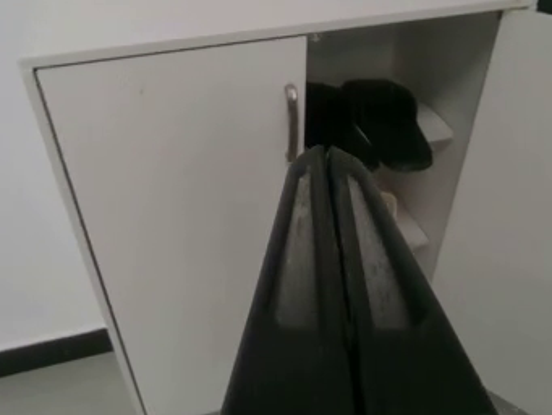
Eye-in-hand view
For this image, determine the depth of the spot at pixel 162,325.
roughly 0.701 m
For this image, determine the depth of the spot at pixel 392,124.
roughly 0.742 m
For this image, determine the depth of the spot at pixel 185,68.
roughly 0.479 m
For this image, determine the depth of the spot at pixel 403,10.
roughly 0.505 m
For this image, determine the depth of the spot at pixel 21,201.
roughly 0.862 m
